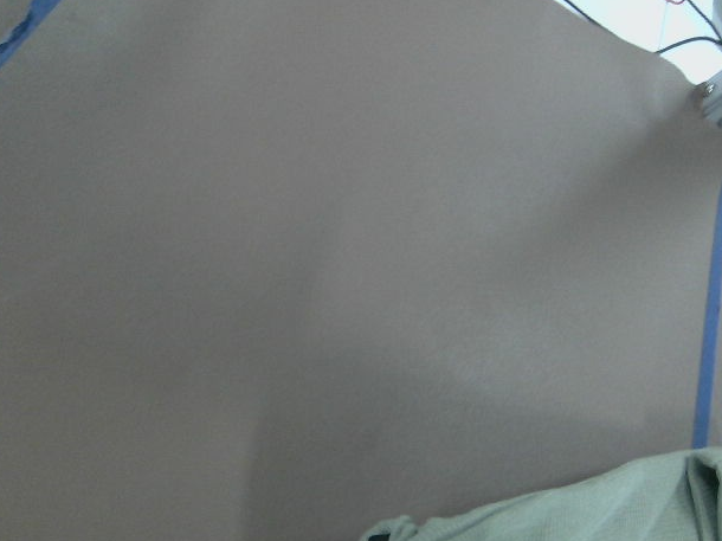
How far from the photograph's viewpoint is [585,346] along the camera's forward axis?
0.29m

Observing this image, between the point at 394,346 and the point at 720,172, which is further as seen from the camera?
the point at 720,172

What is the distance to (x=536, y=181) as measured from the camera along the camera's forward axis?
1.050 ft

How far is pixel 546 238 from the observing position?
0.31 metres

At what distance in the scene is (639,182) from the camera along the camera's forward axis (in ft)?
1.13

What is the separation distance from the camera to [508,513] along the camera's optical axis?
23.7 centimetres

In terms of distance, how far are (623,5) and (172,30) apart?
19.82 inches

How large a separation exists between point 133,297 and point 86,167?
6.3 centimetres

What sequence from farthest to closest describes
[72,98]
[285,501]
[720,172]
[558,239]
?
[720,172]
[558,239]
[72,98]
[285,501]

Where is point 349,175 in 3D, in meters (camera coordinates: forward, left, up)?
(0.283, 0.006, 0.049)

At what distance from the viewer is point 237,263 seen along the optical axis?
0.25 meters

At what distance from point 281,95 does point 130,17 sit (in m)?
0.08

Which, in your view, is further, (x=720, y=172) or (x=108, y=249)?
(x=720, y=172)

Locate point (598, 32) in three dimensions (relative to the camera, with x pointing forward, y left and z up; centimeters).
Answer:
(38.1, -16.4, 16.5)

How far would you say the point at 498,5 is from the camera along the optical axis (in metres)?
0.36

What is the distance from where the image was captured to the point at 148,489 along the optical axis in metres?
0.21

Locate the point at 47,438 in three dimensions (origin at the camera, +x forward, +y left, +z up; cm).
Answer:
(20.5, 11.7, -6.3)

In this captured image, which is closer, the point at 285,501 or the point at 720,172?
the point at 285,501

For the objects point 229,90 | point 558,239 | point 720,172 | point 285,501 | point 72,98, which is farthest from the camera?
point 720,172

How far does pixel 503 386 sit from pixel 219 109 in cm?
19.5

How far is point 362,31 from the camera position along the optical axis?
1.040ft

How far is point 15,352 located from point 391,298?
0.16 m

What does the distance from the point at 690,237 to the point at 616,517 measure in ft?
0.61
